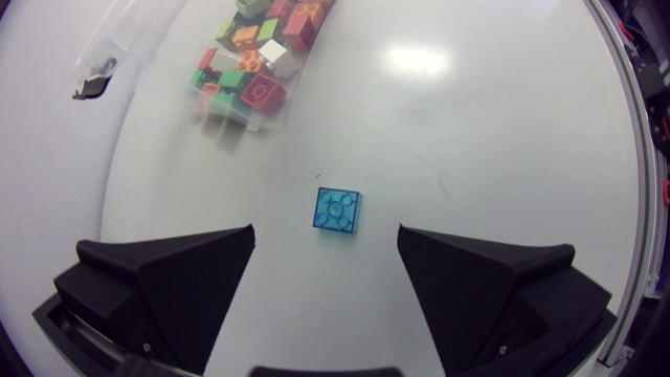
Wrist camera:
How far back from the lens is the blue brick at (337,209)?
176 mm.
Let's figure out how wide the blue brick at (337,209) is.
33 mm.
